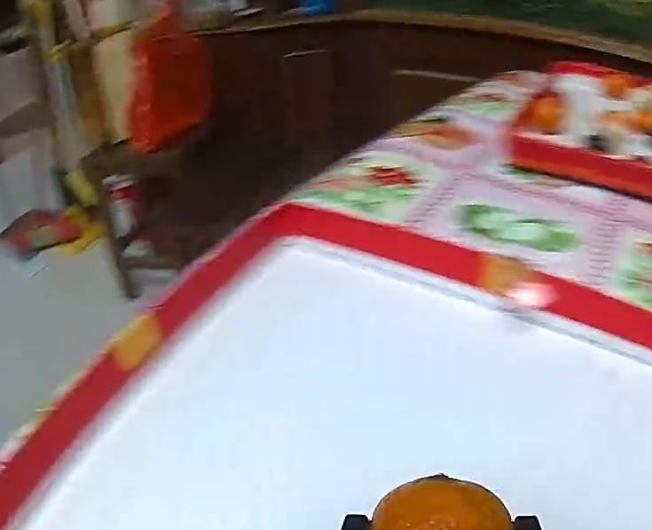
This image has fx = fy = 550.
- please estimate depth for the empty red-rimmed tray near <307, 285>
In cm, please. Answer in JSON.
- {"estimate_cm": 29.9}
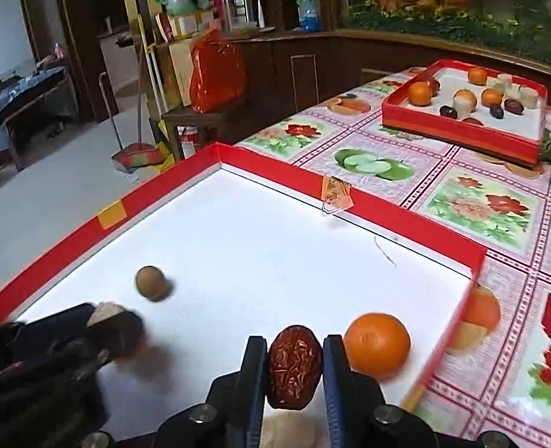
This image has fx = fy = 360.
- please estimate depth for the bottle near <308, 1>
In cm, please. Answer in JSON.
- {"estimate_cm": 123.8}
